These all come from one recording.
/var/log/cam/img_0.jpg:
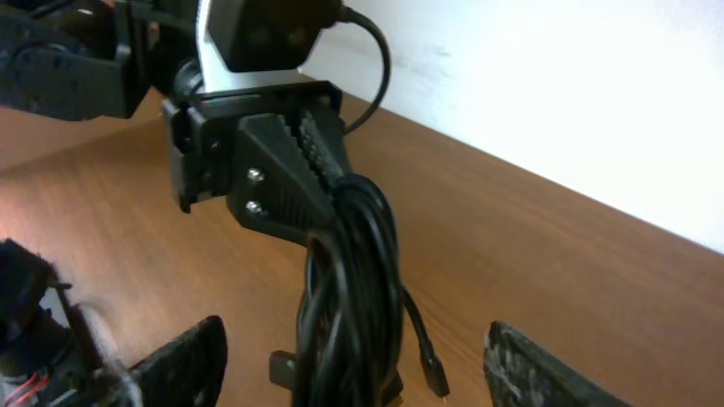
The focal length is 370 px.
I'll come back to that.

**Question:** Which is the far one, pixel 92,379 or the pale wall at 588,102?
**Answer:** The pale wall at 588,102

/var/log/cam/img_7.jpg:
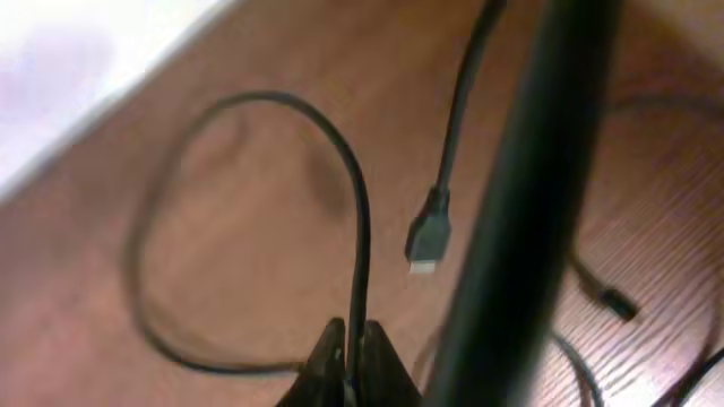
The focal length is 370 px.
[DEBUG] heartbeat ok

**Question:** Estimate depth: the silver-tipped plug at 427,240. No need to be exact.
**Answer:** 29 centimetres

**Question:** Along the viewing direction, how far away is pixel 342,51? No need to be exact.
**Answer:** 32 centimetres

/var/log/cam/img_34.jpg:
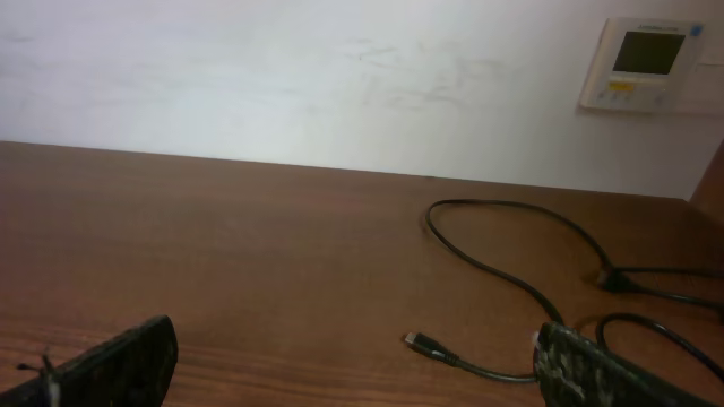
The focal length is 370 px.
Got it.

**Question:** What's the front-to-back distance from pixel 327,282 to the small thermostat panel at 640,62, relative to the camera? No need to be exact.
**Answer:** 15 centimetres

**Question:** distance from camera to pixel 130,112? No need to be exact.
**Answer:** 61 centimetres

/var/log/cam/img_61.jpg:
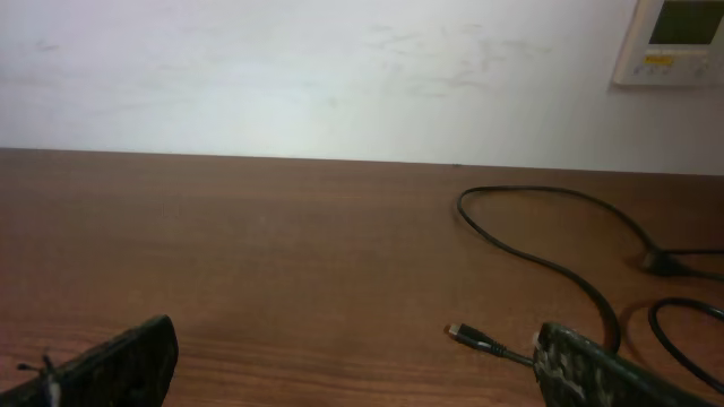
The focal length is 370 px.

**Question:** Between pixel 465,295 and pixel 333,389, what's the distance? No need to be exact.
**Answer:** 16 centimetres

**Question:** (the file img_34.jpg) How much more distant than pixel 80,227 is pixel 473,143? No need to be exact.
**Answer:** 18 centimetres

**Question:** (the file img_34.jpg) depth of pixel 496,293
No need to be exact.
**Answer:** 38 centimetres

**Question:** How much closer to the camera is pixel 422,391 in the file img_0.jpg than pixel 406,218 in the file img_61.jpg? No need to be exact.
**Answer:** 7 centimetres

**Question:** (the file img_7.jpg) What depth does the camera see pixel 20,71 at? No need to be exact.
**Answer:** 24 centimetres

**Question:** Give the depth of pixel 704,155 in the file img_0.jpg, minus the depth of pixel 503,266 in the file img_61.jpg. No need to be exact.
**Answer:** 13 centimetres

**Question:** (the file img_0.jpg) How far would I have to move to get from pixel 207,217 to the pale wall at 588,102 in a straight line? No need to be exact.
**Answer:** 66 centimetres

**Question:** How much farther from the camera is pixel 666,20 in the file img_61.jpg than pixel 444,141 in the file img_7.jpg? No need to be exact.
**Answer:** 19 centimetres

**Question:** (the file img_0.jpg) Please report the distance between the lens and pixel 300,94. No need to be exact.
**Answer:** 20 centimetres

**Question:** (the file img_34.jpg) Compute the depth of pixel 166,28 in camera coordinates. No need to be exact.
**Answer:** 55 centimetres

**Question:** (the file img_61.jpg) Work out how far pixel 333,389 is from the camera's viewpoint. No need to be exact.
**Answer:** 27 centimetres

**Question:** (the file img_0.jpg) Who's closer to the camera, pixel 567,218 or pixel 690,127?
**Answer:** Pixel 690,127

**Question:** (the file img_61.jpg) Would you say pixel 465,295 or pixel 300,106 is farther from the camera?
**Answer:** Pixel 300,106

